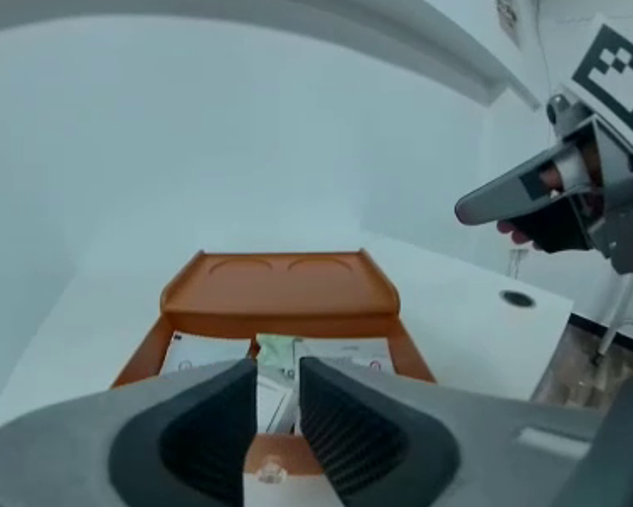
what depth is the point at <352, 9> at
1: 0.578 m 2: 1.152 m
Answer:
1
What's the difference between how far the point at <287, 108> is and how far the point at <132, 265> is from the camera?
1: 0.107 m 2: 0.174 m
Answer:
1
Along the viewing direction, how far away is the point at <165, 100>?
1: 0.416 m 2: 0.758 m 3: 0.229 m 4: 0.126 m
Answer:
1
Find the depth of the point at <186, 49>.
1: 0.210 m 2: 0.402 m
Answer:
2
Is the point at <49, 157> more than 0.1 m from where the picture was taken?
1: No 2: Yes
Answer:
2
